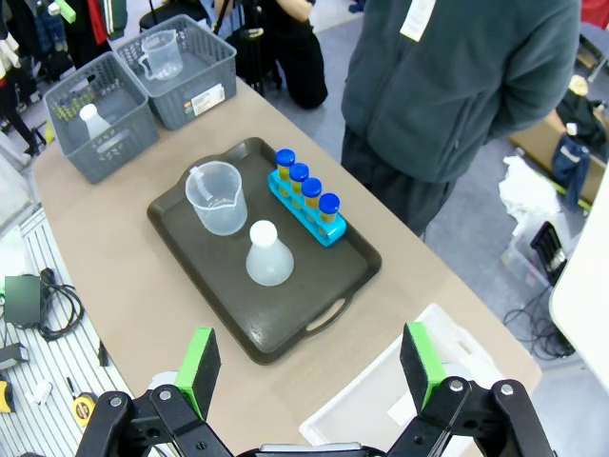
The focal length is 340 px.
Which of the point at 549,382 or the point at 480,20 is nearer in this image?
the point at 480,20

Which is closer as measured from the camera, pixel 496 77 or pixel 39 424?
pixel 496 77

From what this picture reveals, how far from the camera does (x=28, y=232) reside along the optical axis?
78.7 cm

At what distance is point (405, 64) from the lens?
569mm

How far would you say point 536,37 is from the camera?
1.235 ft

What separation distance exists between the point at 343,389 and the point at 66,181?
2.550ft

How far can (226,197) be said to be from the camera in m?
0.664

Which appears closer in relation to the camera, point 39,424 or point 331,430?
point 331,430

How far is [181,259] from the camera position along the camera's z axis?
0.601 m

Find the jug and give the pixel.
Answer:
(218, 198)

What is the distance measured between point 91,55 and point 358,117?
158.6 centimetres

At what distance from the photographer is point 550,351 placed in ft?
4.537

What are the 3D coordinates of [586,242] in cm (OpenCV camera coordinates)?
(70.8, 1.8, 66.2)

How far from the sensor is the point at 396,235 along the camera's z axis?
653mm

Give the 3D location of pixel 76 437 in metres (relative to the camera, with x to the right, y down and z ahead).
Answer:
(-0.535, 0.473, 0.578)

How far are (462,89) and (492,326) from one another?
438mm

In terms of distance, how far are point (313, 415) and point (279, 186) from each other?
0.411m

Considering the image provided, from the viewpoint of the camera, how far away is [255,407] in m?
0.518
